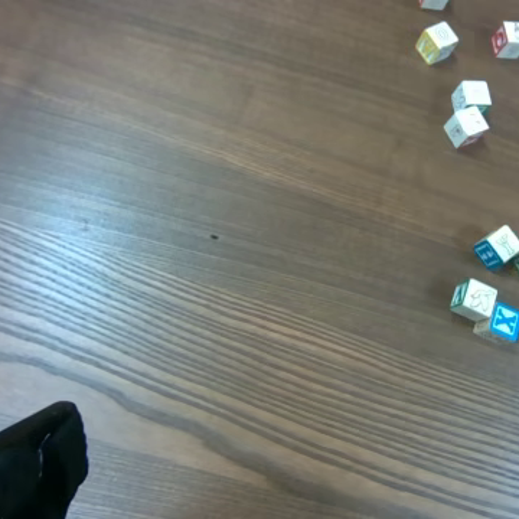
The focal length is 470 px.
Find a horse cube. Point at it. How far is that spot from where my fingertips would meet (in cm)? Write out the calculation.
Where the fingertips would meet: at (309, 426), depth: about 9.5 cm
Horse cube: at (438, 41), depth: about 52.3 cm
Ahead = object depth - fingertip depth = 52.3 - 9.5 = 42.8 cm
Right of the fingertips: about 14.1 cm
Down from the fingertips: about -28.1 cm
Total distance = sqrt(ahead^2 + right^2 + down^2) = sqrt(42.8^2 + 14.1^2 + (-28.1)^2) = 53.1 cm
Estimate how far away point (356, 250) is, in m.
0.467
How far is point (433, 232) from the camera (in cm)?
48.7
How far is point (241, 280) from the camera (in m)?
0.437
